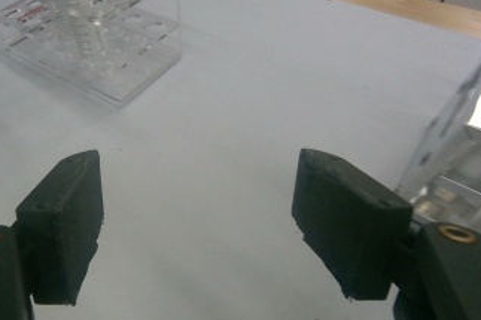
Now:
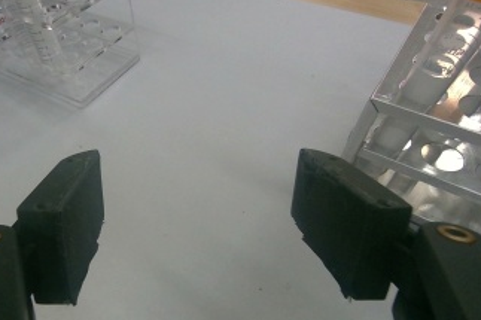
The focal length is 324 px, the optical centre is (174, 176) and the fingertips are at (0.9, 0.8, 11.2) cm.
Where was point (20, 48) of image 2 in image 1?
[58, 40]
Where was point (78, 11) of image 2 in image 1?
[126, 6]
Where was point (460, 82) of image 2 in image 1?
out of view
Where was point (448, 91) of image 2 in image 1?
out of view
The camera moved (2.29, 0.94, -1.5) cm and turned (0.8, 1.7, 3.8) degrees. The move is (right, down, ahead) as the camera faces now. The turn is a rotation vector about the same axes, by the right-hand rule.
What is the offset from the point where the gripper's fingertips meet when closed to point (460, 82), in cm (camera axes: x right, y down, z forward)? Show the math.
In image 1: out of view, so can't triangulate
Depth by eye ≈ 14.6 cm
Right of the camera = (x - centre x) * depth / focal length = (460 - 174) * 14.6 / 324 = 12.9 cm
Down from the camera = (y - centre y) * depth / focal length = (82 - 176) * 14.6 / 324 = -4.2 cm
From the fingertips = (right, down, depth) - fingertips = (12.9, -4.2, 14.6) - (0.9, 0.8, 11.2) = (12.0, -5.0, 3.4) cm
Between the fingers? no
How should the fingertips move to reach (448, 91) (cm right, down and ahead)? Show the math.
In image 1: out of view, so can't triangulate
Depth by eye ≈ 14.3 cm
Right of the camera = (x - centre x) * depth / focal length = (448 - 174) * 14.3 / 324 = 12.1 cm
Down from the camera = (y - centre y) * depth / focal length = (91 - 176) * 14.3 / 324 = -3.8 cm
From the fingertips = (right, down, depth) - fingertips = (12.1, -3.8, 14.3) - (0.9, 0.8, 11.2) = (11.2, -4.6, 3.1) cm
Between the fingers? no
